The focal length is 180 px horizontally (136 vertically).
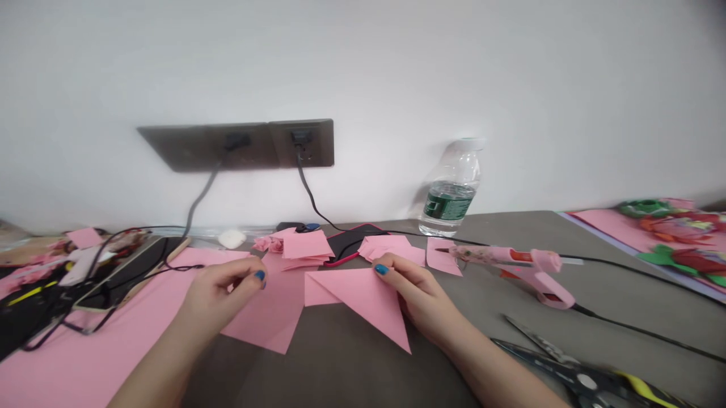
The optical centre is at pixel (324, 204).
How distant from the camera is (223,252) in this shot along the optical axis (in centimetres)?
32.9

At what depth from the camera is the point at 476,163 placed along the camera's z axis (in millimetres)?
246

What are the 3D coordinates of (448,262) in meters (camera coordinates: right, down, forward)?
(0.192, 0.120, 0.274)

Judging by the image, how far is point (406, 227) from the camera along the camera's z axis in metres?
0.37

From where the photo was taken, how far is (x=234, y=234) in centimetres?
34.3

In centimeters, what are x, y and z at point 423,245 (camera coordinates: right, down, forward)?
(17.4, 9.5, 31.1)

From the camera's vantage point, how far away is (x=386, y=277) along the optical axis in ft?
0.63

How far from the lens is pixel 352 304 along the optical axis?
0.18 metres

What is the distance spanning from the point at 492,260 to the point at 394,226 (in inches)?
6.64

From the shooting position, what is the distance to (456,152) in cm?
25.2

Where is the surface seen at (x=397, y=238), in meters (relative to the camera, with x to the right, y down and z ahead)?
(0.133, 0.083, 0.326)

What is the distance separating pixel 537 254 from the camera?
7.59 inches

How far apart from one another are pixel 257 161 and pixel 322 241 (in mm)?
205

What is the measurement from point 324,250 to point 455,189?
24.4 cm

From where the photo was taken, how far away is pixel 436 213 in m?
0.30

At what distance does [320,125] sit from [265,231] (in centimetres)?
29.2
